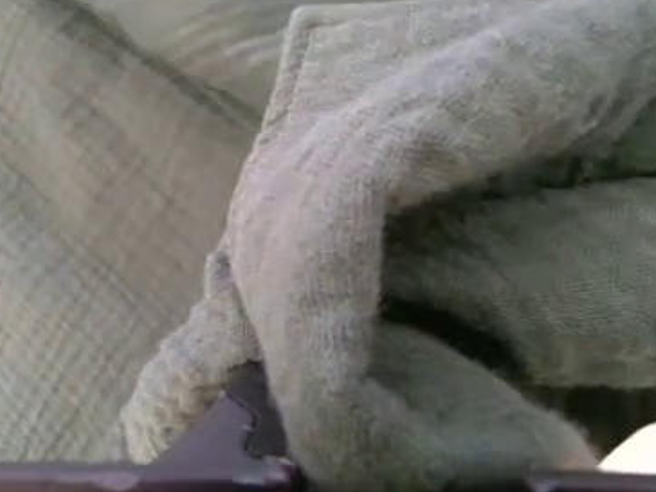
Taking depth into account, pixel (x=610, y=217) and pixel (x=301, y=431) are 69 mm apart.
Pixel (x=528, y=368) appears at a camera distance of 98 mm.
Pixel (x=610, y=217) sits 106 mm from the camera.
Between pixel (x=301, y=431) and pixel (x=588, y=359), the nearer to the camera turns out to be pixel (x=301, y=431).
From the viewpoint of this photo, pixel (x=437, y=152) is 84 mm away.
